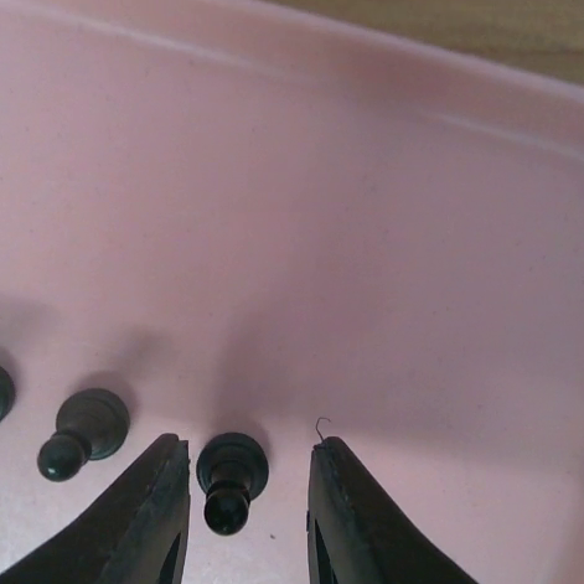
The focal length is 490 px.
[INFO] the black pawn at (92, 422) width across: 1.4 centimeters
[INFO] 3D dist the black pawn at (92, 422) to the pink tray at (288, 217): 5.9 centimeters
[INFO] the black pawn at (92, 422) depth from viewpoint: 9.9 centimeters
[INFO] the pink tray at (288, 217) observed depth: 10.3 centimeters
